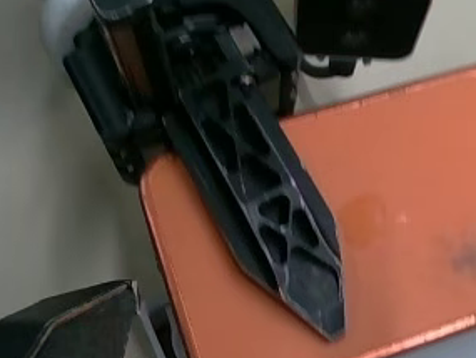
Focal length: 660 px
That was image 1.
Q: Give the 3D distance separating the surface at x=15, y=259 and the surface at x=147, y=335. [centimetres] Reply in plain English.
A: As the crow flies, the surface at x=15, y=259 to the surface at x=147, y=335 is 6.4 centimeters.
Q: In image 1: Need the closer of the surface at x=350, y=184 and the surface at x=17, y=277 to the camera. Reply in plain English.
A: Weighing the surface at x=350, y=184 against the surface at x=17, y=277 for camera distance, the nearer is the surface at x=350, y=184.
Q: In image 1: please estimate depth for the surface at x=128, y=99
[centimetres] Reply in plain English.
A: The depth at the surface at x=128, y=99 is 18.4 centimeters.
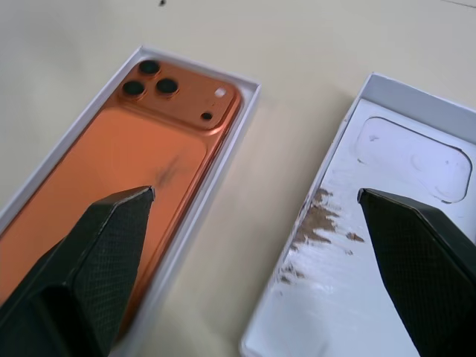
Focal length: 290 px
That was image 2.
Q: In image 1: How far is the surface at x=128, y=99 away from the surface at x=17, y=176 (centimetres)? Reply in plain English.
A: Taking depth into account, the surface at x=128, y=99 and the surface at x=17, y=176 are 11.8 centimeters apart.
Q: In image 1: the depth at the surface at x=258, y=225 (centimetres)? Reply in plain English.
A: The distance between the lens and the surface at x=258, y=225 is 16.6 centimeters.
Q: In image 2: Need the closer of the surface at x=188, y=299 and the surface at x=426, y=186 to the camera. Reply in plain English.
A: Between the surface at x=426, y=186 and the surface at x=188, y=299, the nearer to the camera turns out to be the surface at x=188, y=299.
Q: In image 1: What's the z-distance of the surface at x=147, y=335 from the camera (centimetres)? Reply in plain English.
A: The depth of the surface at x=147, y=335 is 23.0 centimeters.
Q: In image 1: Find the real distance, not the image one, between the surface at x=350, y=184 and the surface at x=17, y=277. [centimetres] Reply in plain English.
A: The surface at x=350, y=184 and the surface at x=17, y=277 sit about 13.8 centimeters from each other.
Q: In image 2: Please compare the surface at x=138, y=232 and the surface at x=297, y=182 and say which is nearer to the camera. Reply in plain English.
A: Looking at the surface at x=138, y=232 and the surface at x=297, y=182, what sits nearer the lens is the surface at x=138, y=232.
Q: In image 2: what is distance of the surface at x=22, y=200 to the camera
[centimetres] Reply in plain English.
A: Relative to the camera, the surface at x=22, y=200 sits at a depth of 16.5 centimeters.
